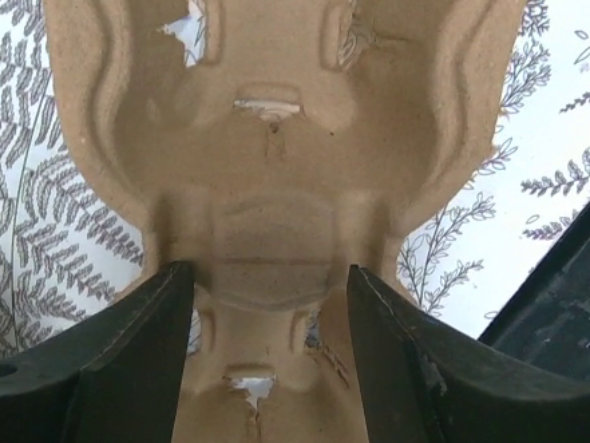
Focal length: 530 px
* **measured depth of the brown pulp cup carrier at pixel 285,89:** 16.1 cm
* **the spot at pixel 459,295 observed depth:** 20.9 cm
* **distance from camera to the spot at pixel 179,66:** 15.0 cm
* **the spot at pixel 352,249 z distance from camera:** 14.4 cm
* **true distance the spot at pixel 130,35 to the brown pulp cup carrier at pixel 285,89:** 5.7 cm
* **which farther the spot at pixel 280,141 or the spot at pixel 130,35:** the spot at pixel 280,141
